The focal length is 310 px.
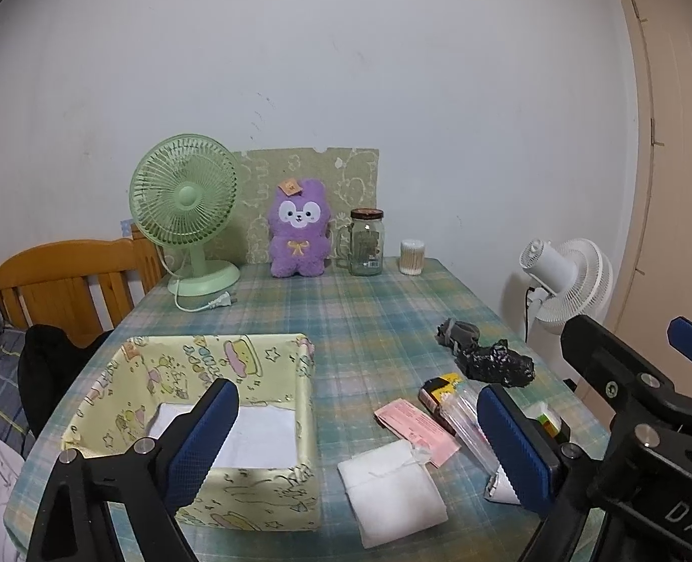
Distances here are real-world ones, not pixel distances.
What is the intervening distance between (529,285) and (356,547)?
964mm

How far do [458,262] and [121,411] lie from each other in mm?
838

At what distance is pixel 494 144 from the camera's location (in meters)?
0.717

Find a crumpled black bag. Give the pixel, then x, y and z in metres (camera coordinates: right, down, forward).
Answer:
(498, 369), at (0.191, 0.109, 0.343)

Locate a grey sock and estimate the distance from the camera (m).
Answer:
(457, 333), 0.409 m

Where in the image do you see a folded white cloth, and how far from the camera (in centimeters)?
(392, 494), 19.9 centimeters

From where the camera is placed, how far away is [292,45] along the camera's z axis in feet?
1.860

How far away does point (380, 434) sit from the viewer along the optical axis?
0.287 metres

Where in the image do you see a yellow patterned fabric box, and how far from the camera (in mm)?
(272, 361), 285 mm

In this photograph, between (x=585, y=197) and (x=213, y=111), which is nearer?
(x=213, y=111)

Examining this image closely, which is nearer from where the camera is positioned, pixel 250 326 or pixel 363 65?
pixel 250 326

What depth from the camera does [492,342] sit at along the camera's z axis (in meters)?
0.436

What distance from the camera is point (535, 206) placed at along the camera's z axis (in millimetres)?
800

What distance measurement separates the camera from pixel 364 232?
657 mm

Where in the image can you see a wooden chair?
[71,285]

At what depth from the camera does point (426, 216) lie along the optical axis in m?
0.775

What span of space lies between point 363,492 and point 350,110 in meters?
0.727

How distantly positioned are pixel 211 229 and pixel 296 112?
33.9 centimetres

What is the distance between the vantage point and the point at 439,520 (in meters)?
0.181

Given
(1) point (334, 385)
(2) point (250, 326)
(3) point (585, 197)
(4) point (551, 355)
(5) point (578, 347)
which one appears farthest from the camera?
(4) point (551, 355)

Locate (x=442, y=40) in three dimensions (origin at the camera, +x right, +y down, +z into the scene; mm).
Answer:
(241, -626, 591)

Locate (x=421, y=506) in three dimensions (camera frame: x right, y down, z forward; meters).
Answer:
(0.057, 0.173, 0.187)

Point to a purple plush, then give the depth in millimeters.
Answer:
[300, 234], 651 millimeters
